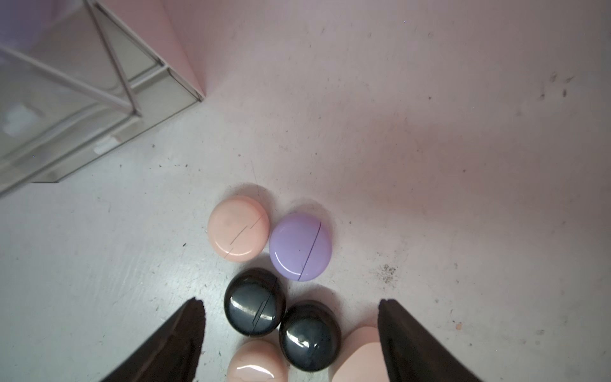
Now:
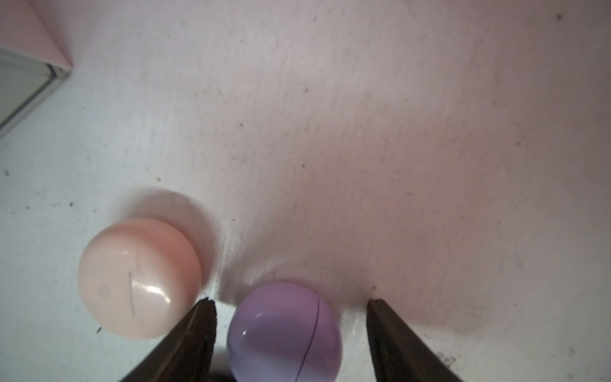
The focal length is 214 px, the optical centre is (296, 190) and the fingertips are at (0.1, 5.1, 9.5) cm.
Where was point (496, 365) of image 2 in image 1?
[417, 273]
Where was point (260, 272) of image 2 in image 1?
[288, 211]
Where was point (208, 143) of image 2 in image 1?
[269, 139]
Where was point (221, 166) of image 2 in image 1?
[274, 151]
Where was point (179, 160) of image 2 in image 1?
[252, 146]
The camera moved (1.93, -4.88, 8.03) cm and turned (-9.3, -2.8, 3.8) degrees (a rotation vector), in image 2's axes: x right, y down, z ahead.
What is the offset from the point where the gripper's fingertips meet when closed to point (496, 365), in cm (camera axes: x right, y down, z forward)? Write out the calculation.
Same point in image 1: (417, 273)
Lens distortion: small
With the camera's turn undone = (417, 273) rotated by (9.3, 2.8, -3.8) degrees = (429, 229)
Shift in y = 229 - 365 = -136 px
Pixels from centre = 229 - 190 = 39 px
Depth = (focal length * move down - pixels from centre * move ahead) / shift = (214 * (-4.88) - 39 * 8.03) / (-136) = (-1044.32 - 313.17) / (-136) = -1357.49 / (-136) = 10.0 cm
Right of the camera: about 9.4 cm
Down from the camera: about 7.7 cm
Offset = (right, down, depth) - fingertips = (9.4, 7.7, 10.0) - (0.1, 5.1, 9.5) = (9.3, 2.6, 0.5) cm
Between the fingers? no
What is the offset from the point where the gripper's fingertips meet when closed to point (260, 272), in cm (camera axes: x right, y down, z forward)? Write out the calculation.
Same point in image 1: (288, 211)
Lens distortion: small
With the camera's turn undone = (288, 211) rotated by (9.3, 2.8, -3.8) degrees = (299, 176)
Shift in y = 176 - 272 = -96 px
Pixels from centre = 176 - 190 = -14 px
Depth = (focal length * move down - pixels from centre * move ahead) / shift = (214 * (-4.88) - (-14) * 8.03) / (-96) = (-1044.32 - (-112.42)) / (-96) = -931.9 / (-96) = 9.7 cm
Right of the camera: about -1.6 cm
Down from the camera: about 3.5 cm
Offset = (right, down, depth) - fingertips = (-1.6, 3.5, 9.7) - (0.1, 5.1, 9.5) = (-1.7, -1.6, 0.2) cm
Between the fingers? maybe
